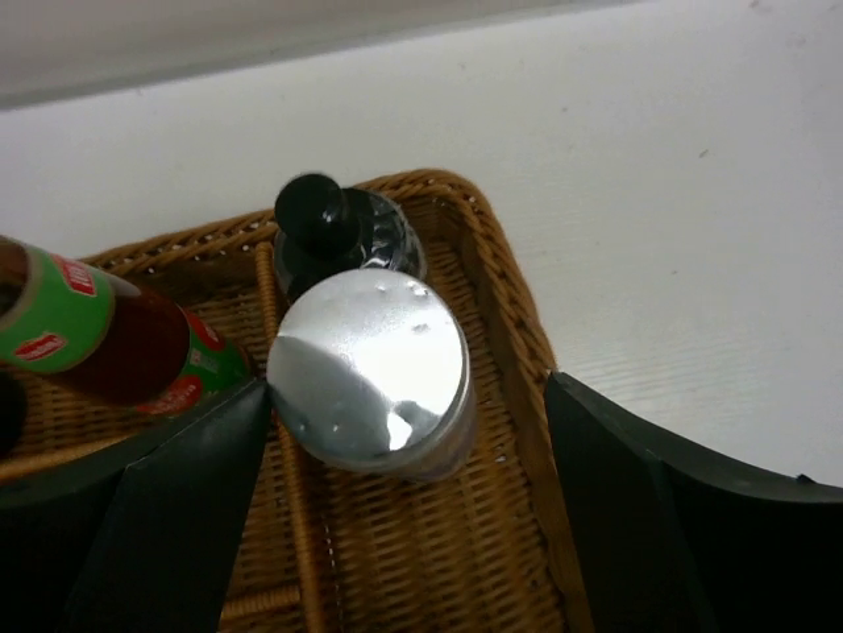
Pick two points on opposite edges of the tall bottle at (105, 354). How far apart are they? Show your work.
Physical size ≈ 4.6 cm
Edge pixels: (89, 396), (133, 284)
Apparent size = √((133 − 89)² + (396 − 284)²) = 120 px
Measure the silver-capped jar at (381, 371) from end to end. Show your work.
Physical size ≈ 5.9 cm
Edge pixels: (269, 355), (472, 385)
Apparent size = √((472 − 269)² + (385 − 355)²) = 205 px
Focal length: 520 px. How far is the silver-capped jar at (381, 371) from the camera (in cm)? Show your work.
Distance from the camera = focal length × physical size ÷ apparent size = 520 × 5.9 ÷ 205 = 15.0 cm
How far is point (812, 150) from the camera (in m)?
0.33
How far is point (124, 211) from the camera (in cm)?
36.1
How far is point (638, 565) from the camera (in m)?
0.09
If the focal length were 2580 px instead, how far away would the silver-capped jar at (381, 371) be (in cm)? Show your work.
Distance from the camera = focal length × physical size ÷ apparent size = 2580 × 5.9 ÷ 205 = 74.3 cm
